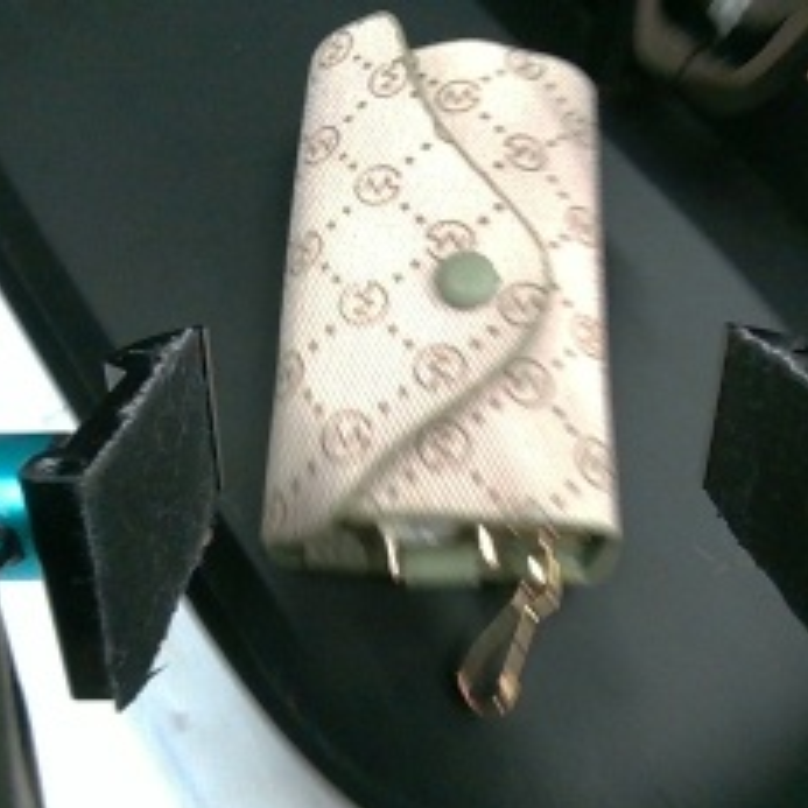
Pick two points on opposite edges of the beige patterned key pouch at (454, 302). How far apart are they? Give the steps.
Actual size ≈ 5.6 cm
Edges: (286, 291), (604, 312)
Apparent size = √((604 − 286)² + (312 − 291)²) = 319 px
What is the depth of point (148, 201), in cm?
16.9
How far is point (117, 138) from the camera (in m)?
0.174
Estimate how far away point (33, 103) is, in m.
0.177
